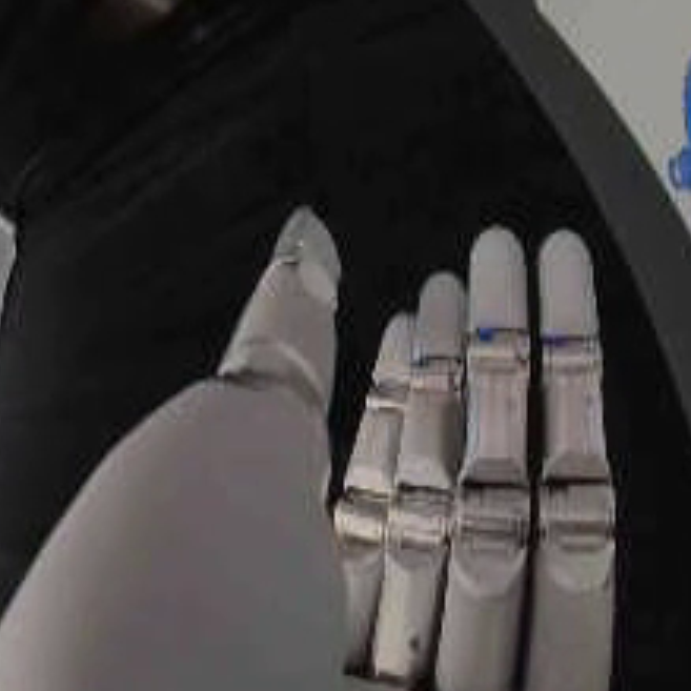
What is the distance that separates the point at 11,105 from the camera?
47.14 inches

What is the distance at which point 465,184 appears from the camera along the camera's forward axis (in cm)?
80.6

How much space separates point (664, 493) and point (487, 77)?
73.2cm

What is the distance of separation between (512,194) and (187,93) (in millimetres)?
1060

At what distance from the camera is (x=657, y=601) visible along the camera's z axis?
480 millimetres

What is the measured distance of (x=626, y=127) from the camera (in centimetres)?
28.7

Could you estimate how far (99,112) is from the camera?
132.3 centimetres

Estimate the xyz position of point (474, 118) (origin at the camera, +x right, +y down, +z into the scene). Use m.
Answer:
(0.273, -0.381, 0.847)

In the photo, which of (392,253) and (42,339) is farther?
(42,339)

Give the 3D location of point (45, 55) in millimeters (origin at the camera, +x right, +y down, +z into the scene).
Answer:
(-963, -835, 1120)

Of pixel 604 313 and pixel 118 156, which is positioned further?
pixel 118 156

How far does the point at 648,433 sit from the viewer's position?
559mm

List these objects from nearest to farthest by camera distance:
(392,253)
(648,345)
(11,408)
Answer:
(648,345), (392,253), (11,408)

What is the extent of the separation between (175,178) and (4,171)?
94.5cm

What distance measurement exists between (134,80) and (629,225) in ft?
4.903

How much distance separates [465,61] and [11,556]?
1.623m

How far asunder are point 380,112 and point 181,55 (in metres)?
0.770

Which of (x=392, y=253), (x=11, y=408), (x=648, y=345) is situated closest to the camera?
(x=648, y=345)

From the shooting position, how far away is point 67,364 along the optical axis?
1.091m

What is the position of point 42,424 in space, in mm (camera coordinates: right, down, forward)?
(-901, 165, 1059)

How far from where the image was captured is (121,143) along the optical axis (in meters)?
1.358

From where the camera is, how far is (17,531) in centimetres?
97.0

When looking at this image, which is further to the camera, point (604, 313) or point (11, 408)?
point (11, 408)
